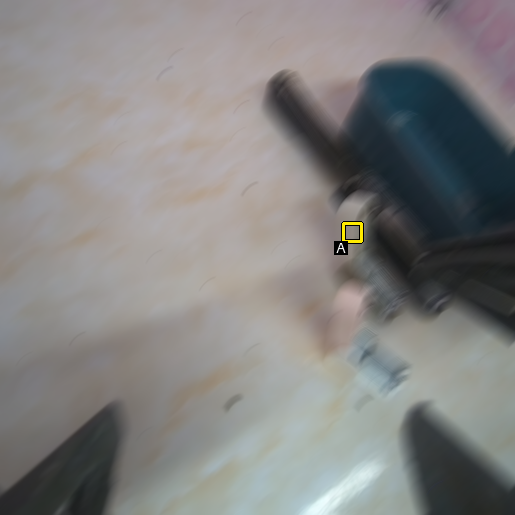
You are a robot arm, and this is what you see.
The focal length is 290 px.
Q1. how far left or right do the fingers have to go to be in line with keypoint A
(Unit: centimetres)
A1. right by 8 centimeters

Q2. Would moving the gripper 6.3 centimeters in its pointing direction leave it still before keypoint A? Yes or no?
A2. yes

